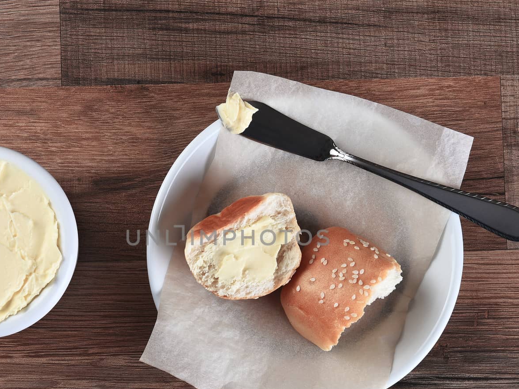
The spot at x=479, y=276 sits 34.1 centimetres from the camera.
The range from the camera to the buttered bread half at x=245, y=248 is 30.1 centimetres.
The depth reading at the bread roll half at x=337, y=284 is 30.4 centimetres.
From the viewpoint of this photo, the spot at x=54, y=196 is 29.4 centimetres away.
